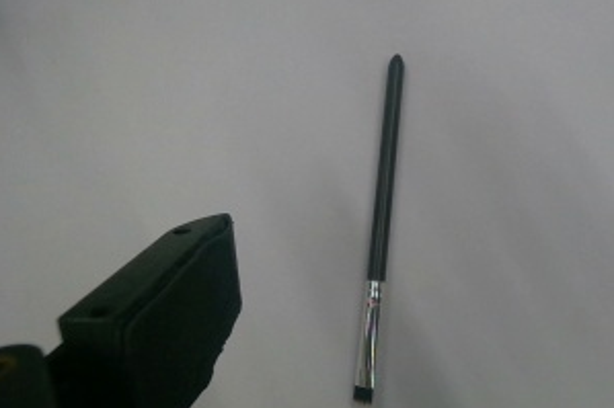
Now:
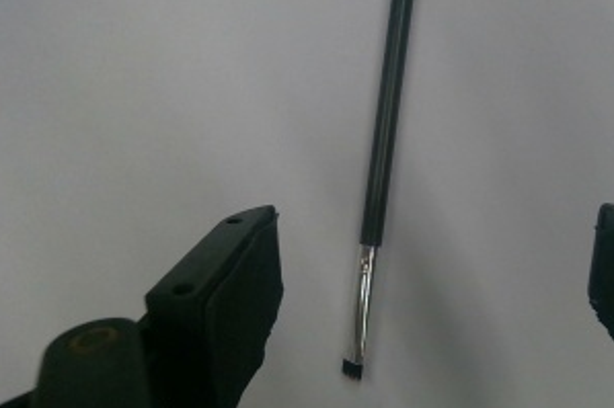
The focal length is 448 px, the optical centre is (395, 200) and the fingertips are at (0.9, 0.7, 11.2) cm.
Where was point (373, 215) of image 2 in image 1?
[378, 254]
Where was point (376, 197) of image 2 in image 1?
[380, 237]
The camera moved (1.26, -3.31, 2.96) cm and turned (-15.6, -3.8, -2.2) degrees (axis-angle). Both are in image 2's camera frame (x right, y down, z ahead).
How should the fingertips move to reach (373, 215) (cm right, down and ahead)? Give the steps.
In image 1: (378, 254)
Lens distortion: small
Corrected for the turn = (378, 254) rotated by (15.6, 3.8, 2.2) degrees = (408, 131)
Parallax in y = 131 - 215 = -84 px
Pixels from centre = 131 - 200 = -69 px
Depth = (focal length · move down - pixels from centre · move ahead) / parallax = (448 · (-3.31) - (-69) · 2.96) / (-84) = (-1482.88 - (-204.24)) / (-84) = -1278.64 / (-84) = 15.2 cm
Right of the camera = (x - centre x) · depth / focal length = (373 - 395) · 15.2 / 448 = -0.7 cm
Down from the camera = (y - centre y) · depth / focal length = (215 - 200) · 15.2 / 448 = 0.5 cm
From the fingertips = (right, down, depth) - fingertips = (-0.7, 0.5, 15.2) - (0.9, 0.7, 11.2) = (-1.6, -0.2, 4.0) cm
Would closing now pinch that exact spot? no
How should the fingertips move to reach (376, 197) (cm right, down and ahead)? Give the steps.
In image 1: (380, 237)
Lens distortion: small
Corrected for the turn = (380, 237) rotated by (15.6, 3.8, 2.2) degrees = (411, 114)
Parallax in y = 114 - 197 = -83 px
Pixels from centre = 114 - 200 = -86 px
Depth = (focal length · move down - pixels from centre · move ahead) / parallax = (448 · (-3.31) - (-86) · 2.96) / (-83) = (-1482.88 - (-254.56)) / (-83) = -1228.32 / (-83) = 14.8 cm
Right of the camera = (x - centre x) · depth / focal length = (376 - 395) · 14.8 / 448 = -0.6 cm
Down from the camera = (y - centre y) · depth / focal length = (197 - 200) · 14.8 / 448 = -0.1 cm
From the fingertips = (right, down, depth) - fingertips = (-0.6, -0.1, 14.8) - (0.9, 0.7, 11.2) = (-1.5, -0.8, 3.6) cm
Would closing now pinch that exact spot? no
